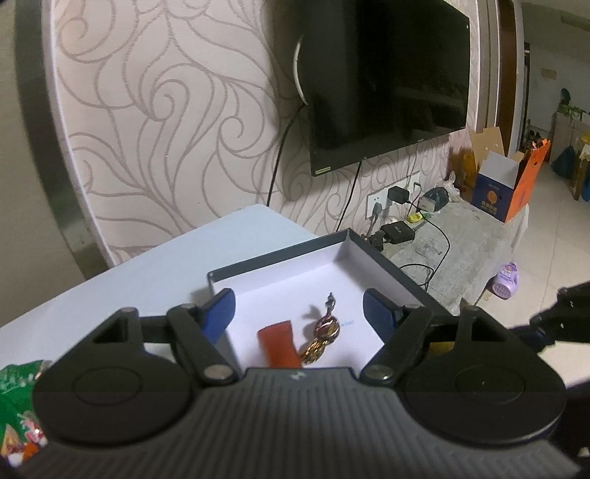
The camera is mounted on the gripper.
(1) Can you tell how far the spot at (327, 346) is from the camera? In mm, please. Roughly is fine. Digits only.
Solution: 227
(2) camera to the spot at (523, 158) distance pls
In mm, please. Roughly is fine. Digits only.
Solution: 827
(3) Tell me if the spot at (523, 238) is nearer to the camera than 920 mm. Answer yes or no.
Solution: no
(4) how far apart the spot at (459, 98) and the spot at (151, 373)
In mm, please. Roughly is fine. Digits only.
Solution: 1214
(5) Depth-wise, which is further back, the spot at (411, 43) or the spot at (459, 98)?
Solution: spot at (459, 98)
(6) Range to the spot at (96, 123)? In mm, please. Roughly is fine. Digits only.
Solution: 337
